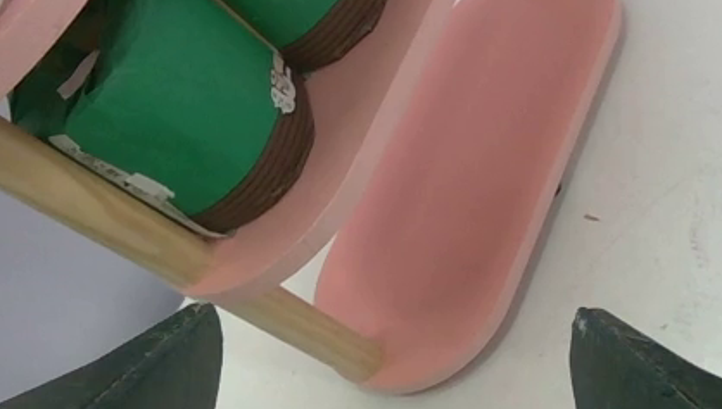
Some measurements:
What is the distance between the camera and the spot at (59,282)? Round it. Roughly 74 cm.
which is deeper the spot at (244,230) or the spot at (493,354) The spot at (493,354).
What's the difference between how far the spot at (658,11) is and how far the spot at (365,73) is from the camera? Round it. Roughly 14 cm.
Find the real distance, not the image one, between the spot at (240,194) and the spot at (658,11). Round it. Roughly 37 cm.
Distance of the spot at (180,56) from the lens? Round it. Roughly 36 cm.
